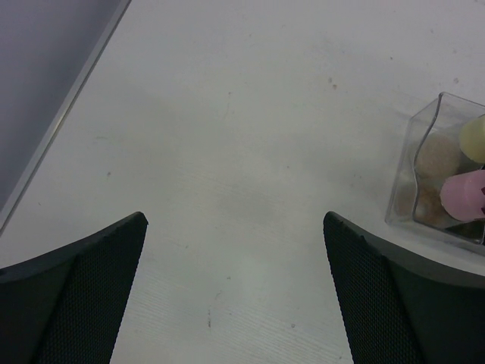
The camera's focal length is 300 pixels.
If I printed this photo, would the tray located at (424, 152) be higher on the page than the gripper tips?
yes
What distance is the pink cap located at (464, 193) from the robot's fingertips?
approx. 0.244m
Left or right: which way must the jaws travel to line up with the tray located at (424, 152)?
right
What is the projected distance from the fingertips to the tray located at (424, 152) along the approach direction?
approx. 0.198m
